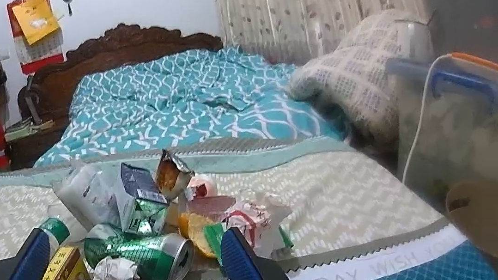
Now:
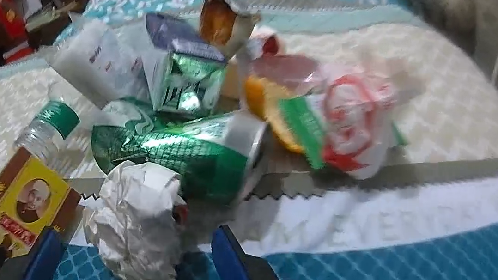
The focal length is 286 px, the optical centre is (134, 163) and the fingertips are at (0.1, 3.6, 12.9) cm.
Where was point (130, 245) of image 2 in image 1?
out of view
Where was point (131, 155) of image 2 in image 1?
[111, 254]
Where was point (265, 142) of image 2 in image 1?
[188, 251]
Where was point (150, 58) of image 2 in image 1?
[122, 198]
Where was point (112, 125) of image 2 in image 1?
[99, 238]
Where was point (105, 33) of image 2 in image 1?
[93, 176]
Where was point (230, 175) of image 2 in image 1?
[164, 267]
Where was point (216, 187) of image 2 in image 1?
[156, 274]
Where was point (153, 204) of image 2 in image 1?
[124, 275]
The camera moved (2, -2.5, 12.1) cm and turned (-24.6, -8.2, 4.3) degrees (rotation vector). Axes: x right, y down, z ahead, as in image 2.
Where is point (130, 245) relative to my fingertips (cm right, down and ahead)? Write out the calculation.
Match in image 1: out of view, so can't triangulate
Depth by eye ~ 12.2 cm
Right of the camera = (x - centre x) * depth / focal length = (130 - 134) * 12.2 / 286 = -0.2 cm
Down from the camera = (y - centre y) * depth / focal length = (245 - 163) * 12.2 / 286 = 3.5 cm
Offset = (right, down, depth) - fingertips = (-0.2, 3.5, 12.2) - (0.1, 3.6, 12.9) = (-0.3, -0.1, -0.7) cm
Is that point where the fingertips would close? yes
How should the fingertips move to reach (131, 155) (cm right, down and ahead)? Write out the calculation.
Match in image 1: (111, 254)
Lens distortion: too large to triangulate
Depth by eye ~ 14.4 cm
Right of the camera = (x - centre x) * depth / focal length = (131 - 134) * 14.4 / 286 = -0.2 cm
Down from the camera = (y - centre y) * depth / focal length = (155 - 163) * 14.4 / 286 = -0.4 cm
Offset = (right, down, depth) - fingertips = (-0.2, -0.4, 14.4) - (0.1, 3.6, 12.9) = (-0.3, -4.0, 1.5) cm
Is that point where the fingertips would close? no
